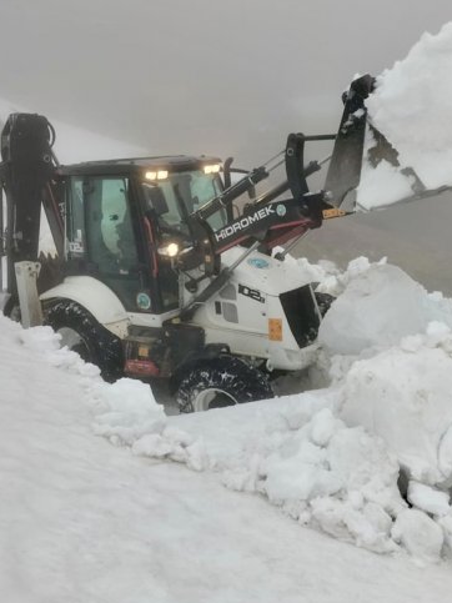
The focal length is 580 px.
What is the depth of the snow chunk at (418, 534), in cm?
334.6
